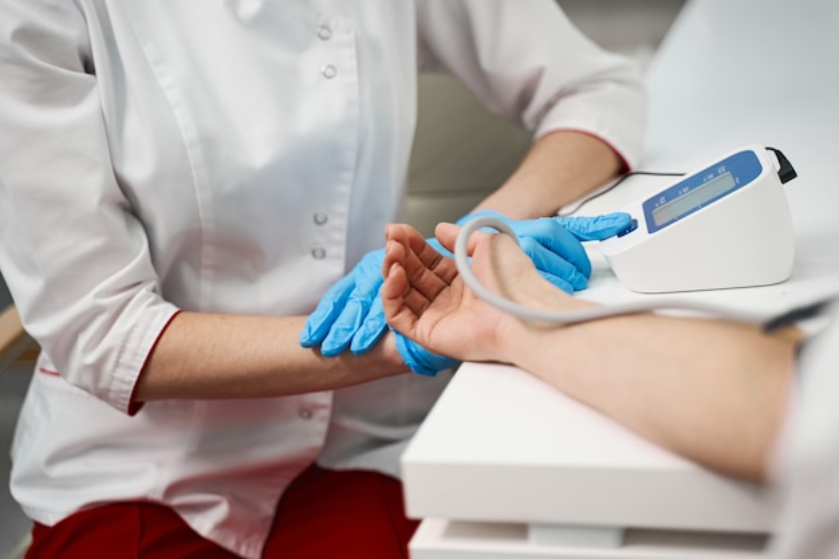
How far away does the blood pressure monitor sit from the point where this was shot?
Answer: Around 0.994 m
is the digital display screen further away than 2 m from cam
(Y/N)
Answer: N
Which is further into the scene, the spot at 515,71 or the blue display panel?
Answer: The spot at 515,71
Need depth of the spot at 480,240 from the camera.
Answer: Around 0.992 m
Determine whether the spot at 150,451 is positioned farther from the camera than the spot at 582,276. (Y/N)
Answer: Y
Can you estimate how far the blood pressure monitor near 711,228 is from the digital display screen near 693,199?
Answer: Around 0.036 m
